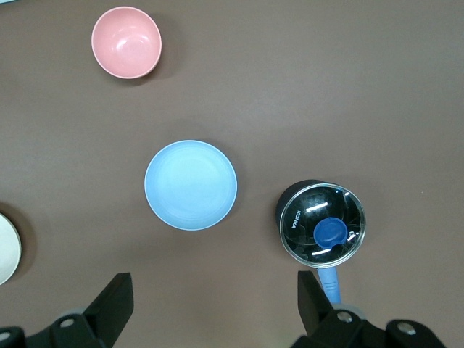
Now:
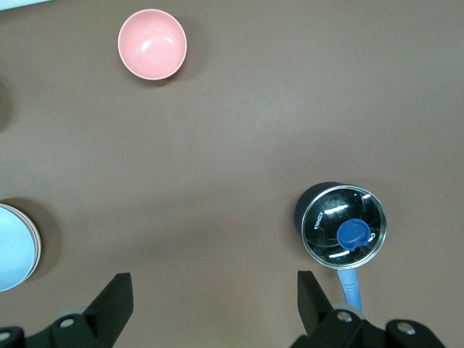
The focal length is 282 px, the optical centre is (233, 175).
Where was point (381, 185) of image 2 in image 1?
[363, 183]
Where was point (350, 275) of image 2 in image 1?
[330, 273]
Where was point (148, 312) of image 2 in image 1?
hidden
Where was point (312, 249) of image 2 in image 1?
[292, 248]
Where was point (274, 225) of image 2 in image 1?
[255, 223]
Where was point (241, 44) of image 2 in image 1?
[218, 41]
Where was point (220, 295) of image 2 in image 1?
[202, 294]
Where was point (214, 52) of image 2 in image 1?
[190, 49]
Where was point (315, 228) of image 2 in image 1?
[293, 226]
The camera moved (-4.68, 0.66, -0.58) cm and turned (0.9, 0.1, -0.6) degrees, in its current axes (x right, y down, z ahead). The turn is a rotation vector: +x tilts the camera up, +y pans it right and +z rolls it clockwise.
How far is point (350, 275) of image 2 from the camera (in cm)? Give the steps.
Same point in image 1: (330, 273)
Lens distortion: small
With the camera's turn undone = (330, 273) rotated by (-0.9, -0.1, 0.6) degrees = (329, 279)
Parallax in x = 329 - 350 = -21 px
Pixels from centre = 329 - 233 = 96 px
Depth = (focal length × move right - pixels from centre × move ahead) / parallax = (282 × (-4.68) - 96 × (-0.58)) / (-21) = (-1319.76 - (-55.68)) / (-21) = -1264.08 / (-21) = 60.2 cm
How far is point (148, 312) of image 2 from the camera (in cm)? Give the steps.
Same point in image 1: hidden, so can't triangulate
Estimated depth ≈ 66.6 cm
